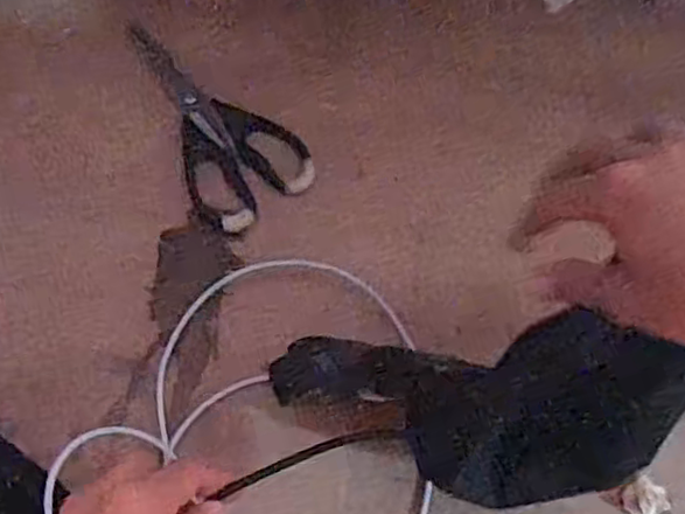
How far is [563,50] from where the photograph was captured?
67.5 cm

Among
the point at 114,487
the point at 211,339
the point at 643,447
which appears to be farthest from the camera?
the point at 211,339

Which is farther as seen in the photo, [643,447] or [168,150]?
[168,150]

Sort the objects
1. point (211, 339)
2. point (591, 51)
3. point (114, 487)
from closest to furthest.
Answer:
point (114, 487) → point (211, 339) → point (591, 51)

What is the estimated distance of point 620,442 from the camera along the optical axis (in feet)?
1.646

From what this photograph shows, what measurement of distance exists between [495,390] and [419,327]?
0.323 feet

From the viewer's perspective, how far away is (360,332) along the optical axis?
59.0 centimetres

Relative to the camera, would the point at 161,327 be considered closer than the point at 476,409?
No

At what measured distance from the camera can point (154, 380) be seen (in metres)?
0.558

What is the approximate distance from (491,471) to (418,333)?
0.123m

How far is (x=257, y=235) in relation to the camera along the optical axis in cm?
60.9

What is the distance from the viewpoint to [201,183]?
0.620m

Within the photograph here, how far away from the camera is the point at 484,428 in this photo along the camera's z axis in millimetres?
500

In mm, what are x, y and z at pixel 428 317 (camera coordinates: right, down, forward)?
(64, 45, 591)

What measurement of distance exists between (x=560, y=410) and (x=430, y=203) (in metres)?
0.197

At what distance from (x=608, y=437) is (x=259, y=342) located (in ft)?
0.815

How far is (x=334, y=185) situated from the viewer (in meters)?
0.631

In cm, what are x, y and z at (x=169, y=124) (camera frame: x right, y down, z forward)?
(-14.4, -11.0, 63.8)

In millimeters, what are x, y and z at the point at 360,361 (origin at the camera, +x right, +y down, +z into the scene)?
(10, 66, 490)

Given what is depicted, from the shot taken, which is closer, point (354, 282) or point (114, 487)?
point (114, 487)

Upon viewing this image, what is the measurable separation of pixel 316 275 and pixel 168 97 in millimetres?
201

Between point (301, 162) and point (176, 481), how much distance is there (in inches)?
13.16

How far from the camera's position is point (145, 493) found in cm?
34.4
